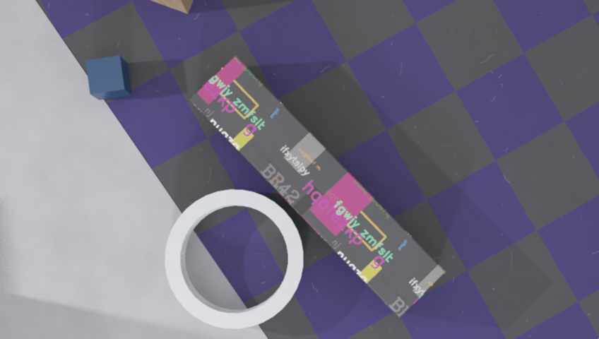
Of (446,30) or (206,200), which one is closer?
(206,200)

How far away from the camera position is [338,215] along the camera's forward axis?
52.6cm

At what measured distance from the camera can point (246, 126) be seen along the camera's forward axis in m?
0.53

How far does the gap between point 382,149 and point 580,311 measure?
0.19 m

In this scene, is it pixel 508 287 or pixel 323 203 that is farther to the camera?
pixel 508 287

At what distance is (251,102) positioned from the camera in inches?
20.95

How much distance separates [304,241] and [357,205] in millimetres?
58

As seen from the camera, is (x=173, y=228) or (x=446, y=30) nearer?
(x=173, y=228)

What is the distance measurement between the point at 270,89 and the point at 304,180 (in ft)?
0.28

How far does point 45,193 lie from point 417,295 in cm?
27.9

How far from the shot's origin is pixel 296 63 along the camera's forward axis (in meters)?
0.57

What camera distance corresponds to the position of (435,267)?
524 millimetres

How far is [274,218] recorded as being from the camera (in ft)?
1.77

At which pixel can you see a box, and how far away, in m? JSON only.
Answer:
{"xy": [317, 186], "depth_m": 0.528}

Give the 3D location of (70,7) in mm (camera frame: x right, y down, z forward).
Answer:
(-172, -122, 576)

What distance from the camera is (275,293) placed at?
0.55 m

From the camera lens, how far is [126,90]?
55.4cm

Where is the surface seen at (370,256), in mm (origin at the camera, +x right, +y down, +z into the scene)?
(49, 60, 524)
